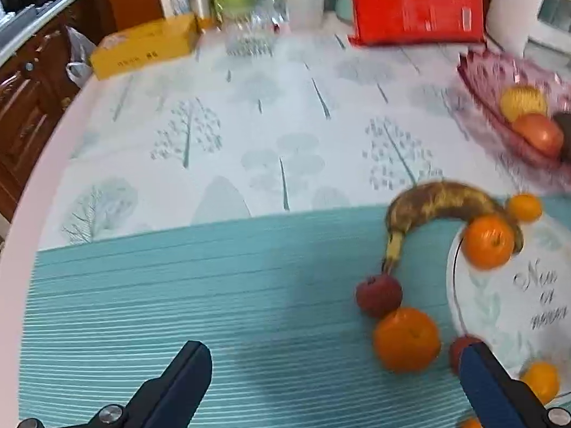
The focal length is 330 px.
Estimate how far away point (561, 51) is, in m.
0.461
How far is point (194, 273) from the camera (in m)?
0.256
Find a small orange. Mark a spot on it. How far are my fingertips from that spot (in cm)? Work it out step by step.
Where the fingertips would meet: at (330, 341), depth: about 13.1 cm
Small orange: at (407, 341), depth: about 20.6 cm
Forward = object depth - fingertip depth = 20.6 - 13.1 = 7.5 cm
Right of the fingertips: about 4.9 cm
Down from the fingertips: about 2.1 cm
Straight-line distance = sqrt(forward^2 + right^2 + down^2) = sqrt(7.5^2 + 4.9^2 + 2.1^2) = 9.2 cm
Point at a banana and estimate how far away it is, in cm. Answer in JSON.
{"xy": [425, 202], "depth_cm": 27.4}
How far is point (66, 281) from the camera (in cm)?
24.1
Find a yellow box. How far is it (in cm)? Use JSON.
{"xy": [157, 41], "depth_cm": 39.7}
